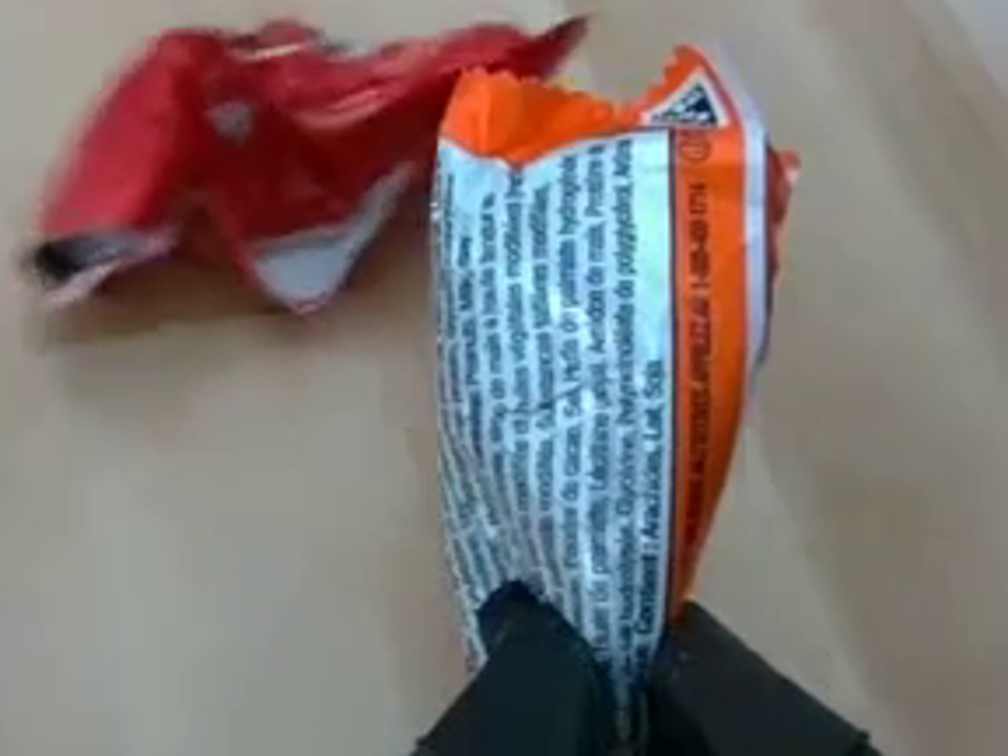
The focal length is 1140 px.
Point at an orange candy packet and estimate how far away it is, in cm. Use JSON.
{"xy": [589, 302], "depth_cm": 9.9}
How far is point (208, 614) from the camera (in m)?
0.134
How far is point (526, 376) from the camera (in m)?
0.102
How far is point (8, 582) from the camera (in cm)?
13.1
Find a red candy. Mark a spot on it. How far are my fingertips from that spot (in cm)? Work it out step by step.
Where the fingertips would meet: at (608, 650), depth ≈ 11.0 cm
Red candy: at (267, 134), depth ≈ 14.1 cm
Forward = object depth - fingertip depth = 14.1 - 11.0 = 3.1 cm
Right of the fingertips ≈ -3.9 cm
Down from the fingertips ≈ -5.9 cm
Total distance = √(forward² + right² + down²) = √(3.1² + (-3.9)² + (-5.9)²) = 7.7 cm
